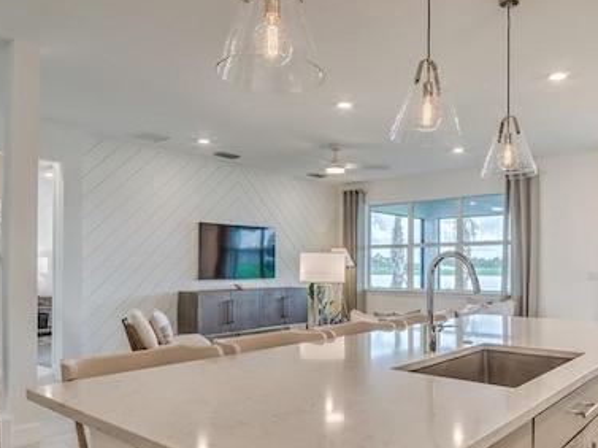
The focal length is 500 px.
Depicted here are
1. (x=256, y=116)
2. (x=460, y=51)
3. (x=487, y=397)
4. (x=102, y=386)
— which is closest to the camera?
(x=487, y=397)

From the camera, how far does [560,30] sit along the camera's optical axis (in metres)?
3.13

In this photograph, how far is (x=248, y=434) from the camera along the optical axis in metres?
1.01

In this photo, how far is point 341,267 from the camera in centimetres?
509

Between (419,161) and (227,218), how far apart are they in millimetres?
2936

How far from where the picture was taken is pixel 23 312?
3.73 m

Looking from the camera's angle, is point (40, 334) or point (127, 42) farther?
point (40, 334)

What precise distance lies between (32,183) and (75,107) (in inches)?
63.9

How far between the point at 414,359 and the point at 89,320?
5.08 m

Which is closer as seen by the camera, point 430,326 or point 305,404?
point 305,404

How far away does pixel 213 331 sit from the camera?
657 cm

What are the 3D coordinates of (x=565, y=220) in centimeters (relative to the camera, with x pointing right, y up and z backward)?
(369, 5, -651)

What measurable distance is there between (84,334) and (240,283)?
2.26 m

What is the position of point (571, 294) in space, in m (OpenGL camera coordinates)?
(3.73, -0.96, -6.33)

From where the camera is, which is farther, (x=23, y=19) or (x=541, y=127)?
(x=541, y=127)

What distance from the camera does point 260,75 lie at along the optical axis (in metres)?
1.98

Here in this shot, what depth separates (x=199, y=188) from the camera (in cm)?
719

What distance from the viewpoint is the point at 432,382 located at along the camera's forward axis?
1.41 meters

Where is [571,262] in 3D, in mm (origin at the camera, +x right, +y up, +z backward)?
(3743, -531, -6390)

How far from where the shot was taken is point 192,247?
23.1 ft

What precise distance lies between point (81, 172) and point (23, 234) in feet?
8.08

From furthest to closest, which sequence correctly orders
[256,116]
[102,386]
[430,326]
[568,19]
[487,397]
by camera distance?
[256,116]
[568,19]
[430,326]
[102,386]
[487,397]

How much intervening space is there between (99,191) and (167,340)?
9.23ft
